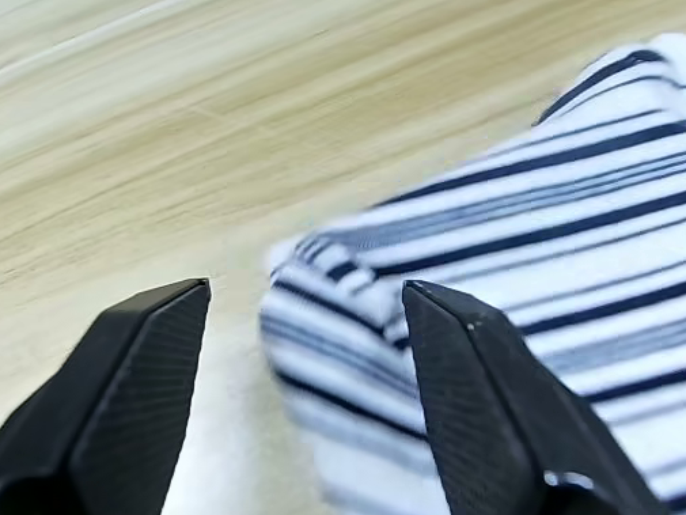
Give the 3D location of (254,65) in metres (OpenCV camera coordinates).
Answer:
(-0.039, -0.083, 0.180)

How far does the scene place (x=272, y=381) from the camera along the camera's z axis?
4.21 inches

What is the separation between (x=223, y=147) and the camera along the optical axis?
160mm

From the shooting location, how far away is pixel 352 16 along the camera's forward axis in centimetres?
18.6

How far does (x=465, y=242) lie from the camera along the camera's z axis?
0.123m

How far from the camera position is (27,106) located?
0.611 feet

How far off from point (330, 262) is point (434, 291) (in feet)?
0.139

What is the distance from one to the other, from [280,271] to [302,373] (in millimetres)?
34

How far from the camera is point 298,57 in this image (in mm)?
178

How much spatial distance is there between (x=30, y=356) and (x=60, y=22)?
191 millimetres

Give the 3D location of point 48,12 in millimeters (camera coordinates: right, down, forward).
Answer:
(-165, -137, 225)

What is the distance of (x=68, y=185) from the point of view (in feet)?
0.523

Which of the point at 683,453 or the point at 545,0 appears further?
the point at 545,0

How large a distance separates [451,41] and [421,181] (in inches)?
2.96

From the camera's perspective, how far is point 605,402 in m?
0.099

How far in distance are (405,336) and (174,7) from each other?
20.5 centimetres

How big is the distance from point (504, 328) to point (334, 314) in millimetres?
53

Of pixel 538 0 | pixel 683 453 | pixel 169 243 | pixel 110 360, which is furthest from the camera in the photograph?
pixel 538 0

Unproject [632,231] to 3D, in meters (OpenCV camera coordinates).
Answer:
(0.080, -0.007, 0.119)

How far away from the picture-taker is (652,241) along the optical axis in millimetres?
117

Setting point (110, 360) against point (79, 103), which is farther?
point (79, 103)

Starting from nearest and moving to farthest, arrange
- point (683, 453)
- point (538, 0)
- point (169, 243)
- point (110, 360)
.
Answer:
1. point (110, 360)
2. point (683, 453)
3. point (169, 243)
4. point (538, 0)
